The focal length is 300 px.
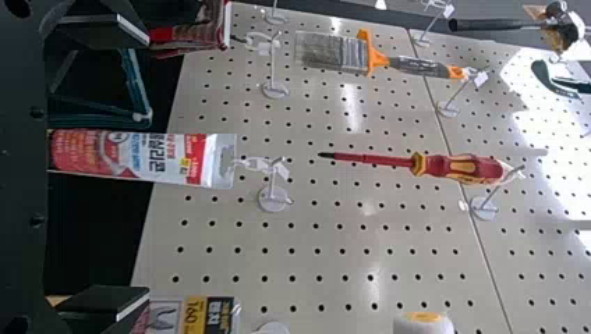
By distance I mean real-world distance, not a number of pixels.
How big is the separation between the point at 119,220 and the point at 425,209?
1.228 feet

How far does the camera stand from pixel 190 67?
1.448 ft

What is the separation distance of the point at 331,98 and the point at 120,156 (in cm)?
30.7

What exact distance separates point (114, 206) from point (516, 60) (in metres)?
0.765

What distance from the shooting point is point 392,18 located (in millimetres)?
662

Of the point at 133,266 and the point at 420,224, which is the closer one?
the point at 133,266

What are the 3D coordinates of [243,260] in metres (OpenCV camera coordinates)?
(-0.060, 0.101, 0.318)

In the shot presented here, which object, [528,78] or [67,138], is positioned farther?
[528,78]

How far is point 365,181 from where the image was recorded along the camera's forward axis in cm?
39.8

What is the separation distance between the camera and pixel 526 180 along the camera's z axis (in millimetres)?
453

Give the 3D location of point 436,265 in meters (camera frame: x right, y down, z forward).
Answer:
(0.162, 0.118, 0.357)

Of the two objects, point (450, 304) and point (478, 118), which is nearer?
point (450, 304)

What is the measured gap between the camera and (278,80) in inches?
18.20

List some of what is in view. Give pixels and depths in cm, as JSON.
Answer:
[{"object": "screwdriver", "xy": [446, 164], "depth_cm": 30.8}, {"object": "hook", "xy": [484, 208], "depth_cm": 40.9}, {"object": "pegboard", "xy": [417, 267], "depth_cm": 35.1}]

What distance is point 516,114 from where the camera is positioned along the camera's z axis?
0.529m

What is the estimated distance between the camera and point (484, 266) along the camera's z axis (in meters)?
0.368

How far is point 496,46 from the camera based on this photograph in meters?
0.635

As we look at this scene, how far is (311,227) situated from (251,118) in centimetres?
17.0
